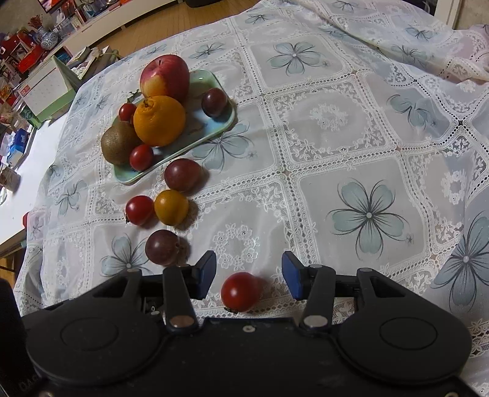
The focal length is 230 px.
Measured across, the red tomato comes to 3.4 cm.
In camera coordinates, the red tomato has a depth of 17.4 cm.
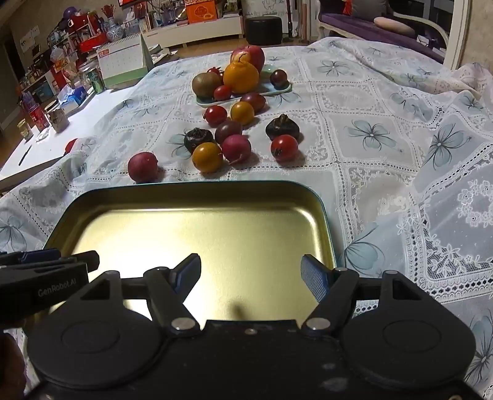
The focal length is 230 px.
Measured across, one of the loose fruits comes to 3.7 cm.
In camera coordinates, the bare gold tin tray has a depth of 25.2 cm.
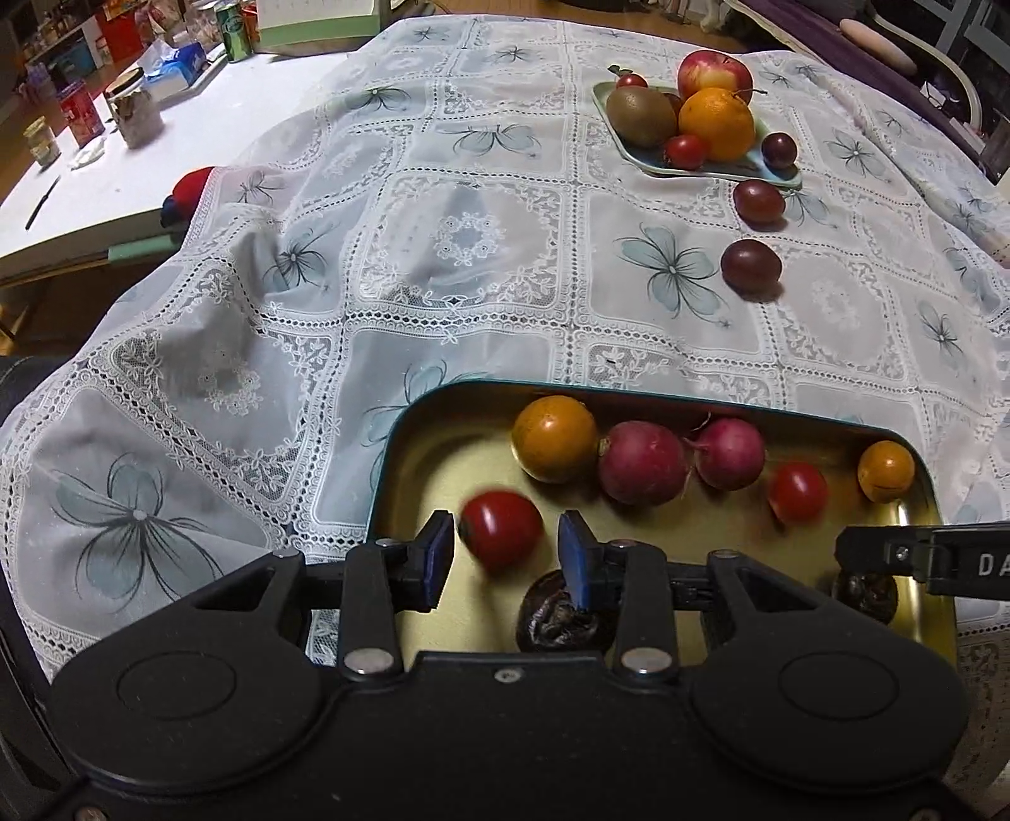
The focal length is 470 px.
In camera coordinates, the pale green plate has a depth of 33.5 cm.
